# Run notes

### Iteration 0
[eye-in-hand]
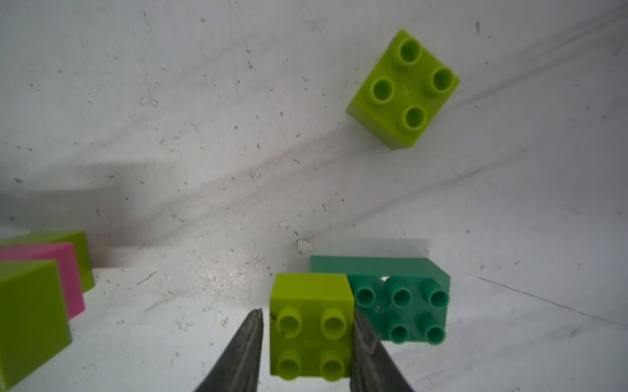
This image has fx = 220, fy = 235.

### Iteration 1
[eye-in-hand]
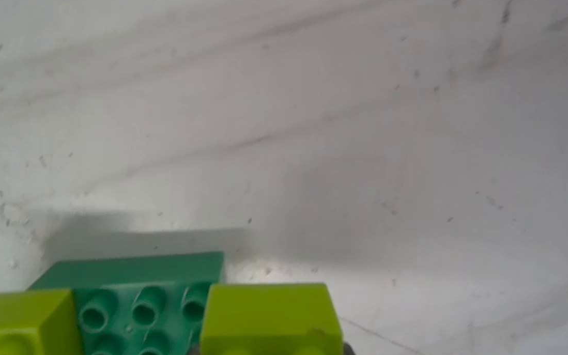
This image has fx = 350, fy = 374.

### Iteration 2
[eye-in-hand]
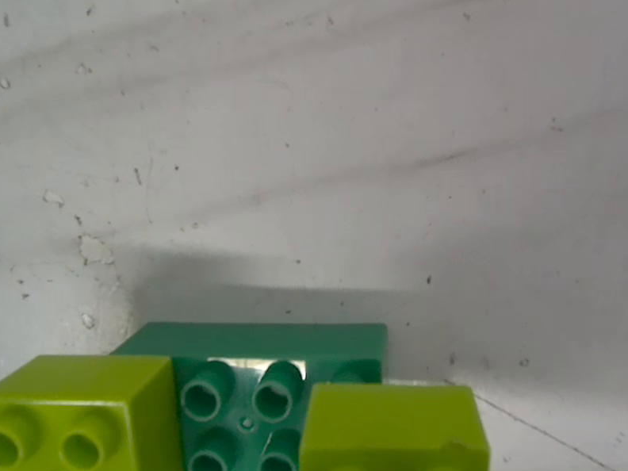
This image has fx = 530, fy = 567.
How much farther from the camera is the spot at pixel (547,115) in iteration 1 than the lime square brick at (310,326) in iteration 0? 49 mm

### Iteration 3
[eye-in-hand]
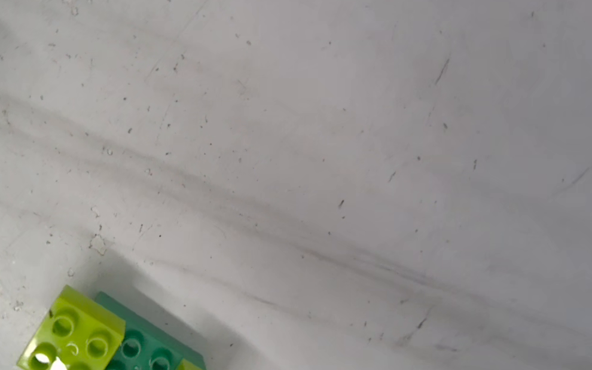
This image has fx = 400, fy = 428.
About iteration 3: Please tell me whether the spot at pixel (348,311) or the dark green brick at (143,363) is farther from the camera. the spot at pixel (348,311)

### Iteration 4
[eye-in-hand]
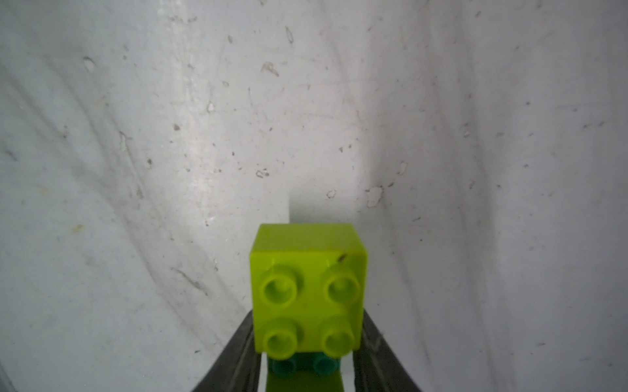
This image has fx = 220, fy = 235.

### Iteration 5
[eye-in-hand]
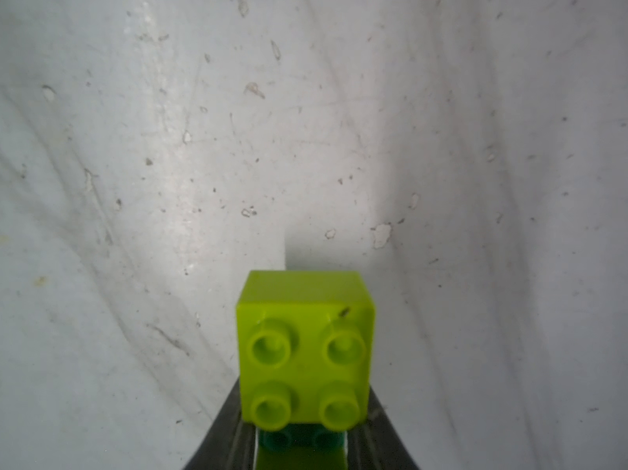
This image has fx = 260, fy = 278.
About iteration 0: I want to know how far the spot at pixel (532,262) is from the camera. 115 mm
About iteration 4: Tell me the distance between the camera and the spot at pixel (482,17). 80 mm
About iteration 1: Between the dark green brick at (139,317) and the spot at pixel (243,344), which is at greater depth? the dark green brick at (139,317)
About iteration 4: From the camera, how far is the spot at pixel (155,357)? 110 mm
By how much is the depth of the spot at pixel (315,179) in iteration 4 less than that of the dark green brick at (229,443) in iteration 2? 35 mm
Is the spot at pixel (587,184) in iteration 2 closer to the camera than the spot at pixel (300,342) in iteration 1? no
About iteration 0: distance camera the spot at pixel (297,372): 79 mm
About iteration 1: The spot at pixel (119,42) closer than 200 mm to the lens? yes
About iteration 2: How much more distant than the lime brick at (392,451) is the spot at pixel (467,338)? 47 mm
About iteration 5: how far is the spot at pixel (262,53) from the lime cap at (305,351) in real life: 80 mm
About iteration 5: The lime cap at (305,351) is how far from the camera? 62 mm
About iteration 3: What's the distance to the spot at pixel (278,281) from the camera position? 214 mm
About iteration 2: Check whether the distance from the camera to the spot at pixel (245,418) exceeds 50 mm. yes
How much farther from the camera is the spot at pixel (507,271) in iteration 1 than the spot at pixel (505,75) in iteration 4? 56 mm
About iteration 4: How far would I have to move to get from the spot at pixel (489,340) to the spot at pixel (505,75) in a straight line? 124 mm
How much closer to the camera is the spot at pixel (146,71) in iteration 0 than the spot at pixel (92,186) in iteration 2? 36 mm
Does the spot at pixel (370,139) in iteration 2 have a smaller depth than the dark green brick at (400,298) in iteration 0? no
